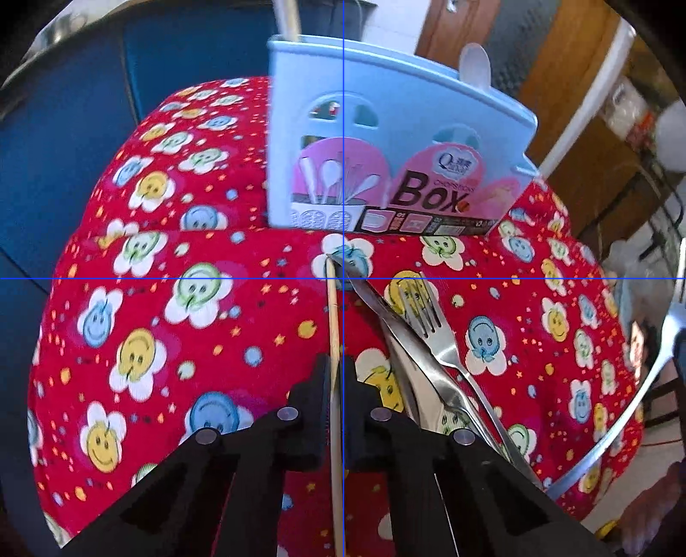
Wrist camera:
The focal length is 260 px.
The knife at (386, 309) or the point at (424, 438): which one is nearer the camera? The nearer one is the point at (424, 438).
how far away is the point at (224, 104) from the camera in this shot 238 mm.
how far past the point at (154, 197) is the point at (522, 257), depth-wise The point at (522, 257) sits 26 mm further back.
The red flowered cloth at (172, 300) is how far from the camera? I'd estimate 127 mm.
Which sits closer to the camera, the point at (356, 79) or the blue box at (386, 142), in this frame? It looks like the point at (356, 79) is nearer.
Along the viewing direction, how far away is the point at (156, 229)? The depth is 159 mm.
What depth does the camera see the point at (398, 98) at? The camera is 91 mm from the point at (398, 98).
